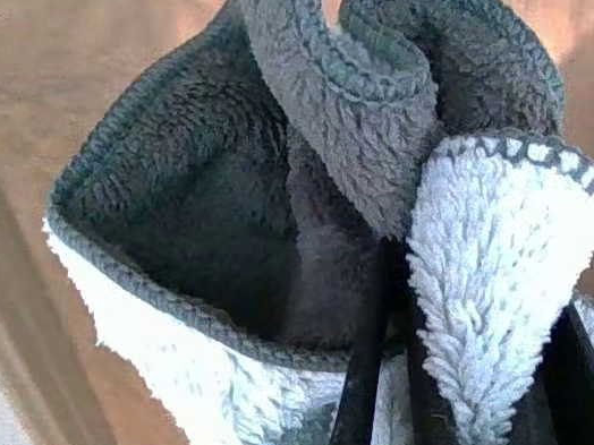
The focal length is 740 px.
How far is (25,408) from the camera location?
561 millimetres

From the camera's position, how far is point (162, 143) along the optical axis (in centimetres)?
12.5

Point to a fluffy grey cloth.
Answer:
(349,91)

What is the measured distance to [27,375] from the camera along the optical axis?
0.556 metres

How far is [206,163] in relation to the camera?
5.09 inches

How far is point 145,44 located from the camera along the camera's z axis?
1.474 ft

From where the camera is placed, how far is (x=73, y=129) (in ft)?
1.607

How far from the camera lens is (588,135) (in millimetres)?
462

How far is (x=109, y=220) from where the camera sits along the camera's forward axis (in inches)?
4.92
